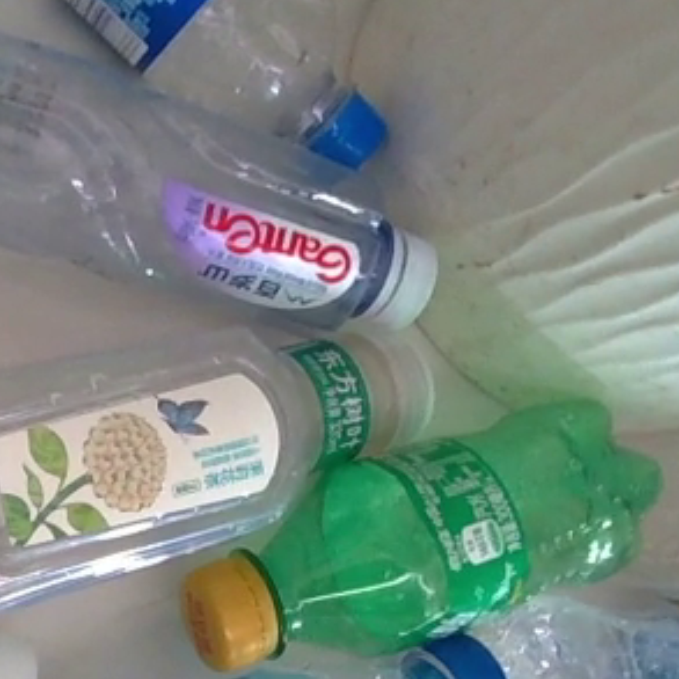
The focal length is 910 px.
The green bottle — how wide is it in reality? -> It's about 2.1 inches across.
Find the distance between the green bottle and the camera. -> Close to 9.9 inches.
